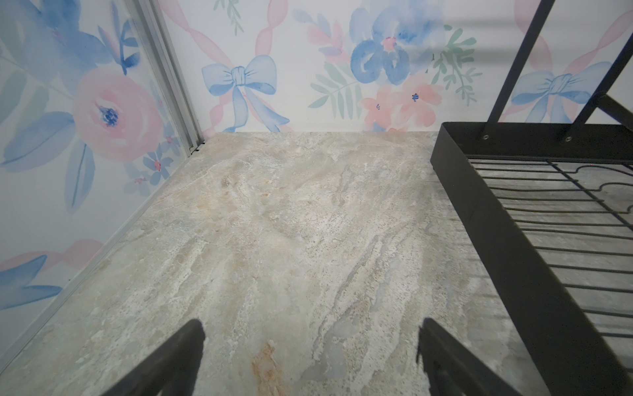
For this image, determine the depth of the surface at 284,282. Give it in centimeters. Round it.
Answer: ~21 cm
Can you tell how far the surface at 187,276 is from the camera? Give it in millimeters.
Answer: ~217 mm
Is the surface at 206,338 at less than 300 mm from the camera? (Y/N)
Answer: Y
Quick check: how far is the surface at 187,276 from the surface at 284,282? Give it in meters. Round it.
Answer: ~0.10 m
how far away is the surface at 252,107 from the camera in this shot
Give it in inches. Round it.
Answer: ~18 in
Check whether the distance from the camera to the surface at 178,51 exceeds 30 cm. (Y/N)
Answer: Y
